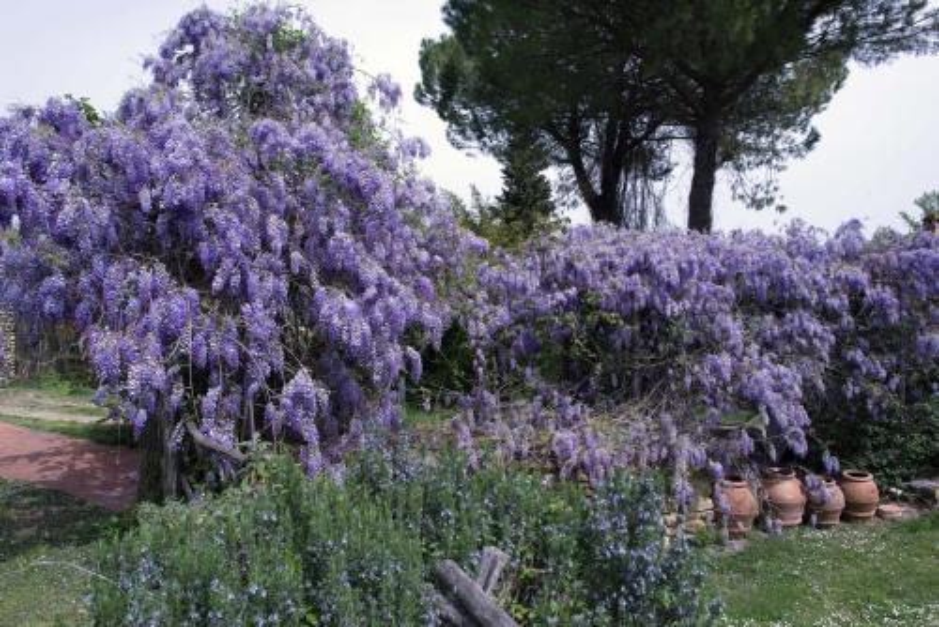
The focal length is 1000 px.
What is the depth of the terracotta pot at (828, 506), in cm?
689.1
